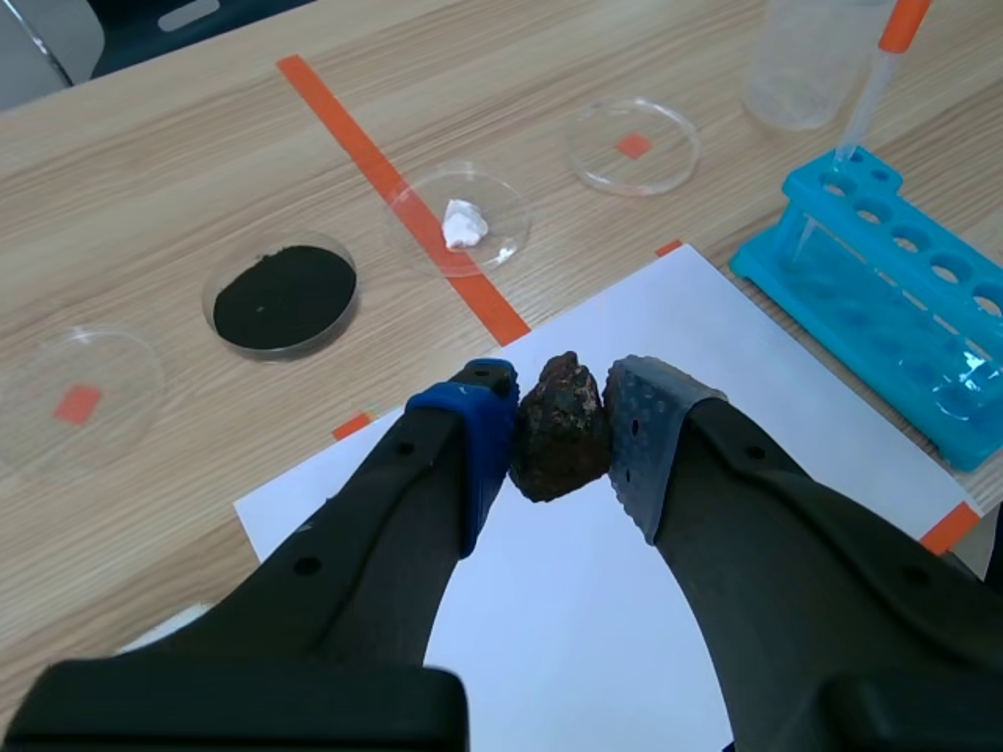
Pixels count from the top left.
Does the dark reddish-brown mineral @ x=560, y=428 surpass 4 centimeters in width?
nope
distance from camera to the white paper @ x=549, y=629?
roughly 27 centimeters
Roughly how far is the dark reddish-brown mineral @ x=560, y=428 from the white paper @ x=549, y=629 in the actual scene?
roughly 17 centimeters
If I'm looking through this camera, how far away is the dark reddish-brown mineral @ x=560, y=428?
roughly 13 centimeters
